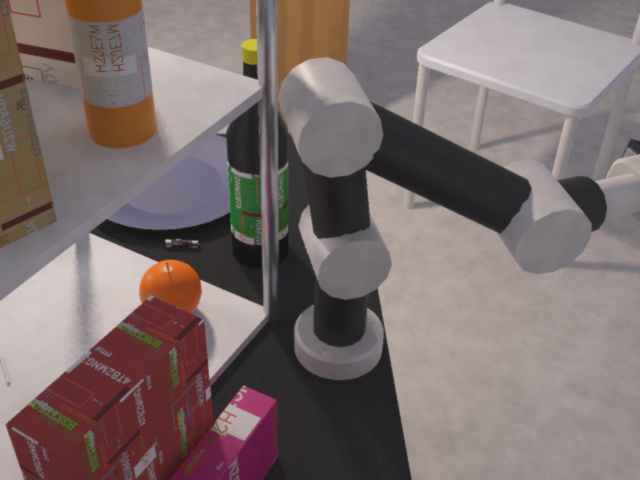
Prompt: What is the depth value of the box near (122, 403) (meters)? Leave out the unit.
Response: 0.62

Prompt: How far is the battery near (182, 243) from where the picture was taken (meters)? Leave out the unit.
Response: 1.10

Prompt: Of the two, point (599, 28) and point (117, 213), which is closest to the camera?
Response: point (117, 213)

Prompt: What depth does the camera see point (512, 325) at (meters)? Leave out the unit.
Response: 1.88

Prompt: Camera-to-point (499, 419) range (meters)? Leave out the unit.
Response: 1.67

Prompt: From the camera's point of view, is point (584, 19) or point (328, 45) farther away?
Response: point (584, 19)

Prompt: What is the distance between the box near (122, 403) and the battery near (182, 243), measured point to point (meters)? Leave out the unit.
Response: 0.49

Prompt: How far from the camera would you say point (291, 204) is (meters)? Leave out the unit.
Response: 1.19

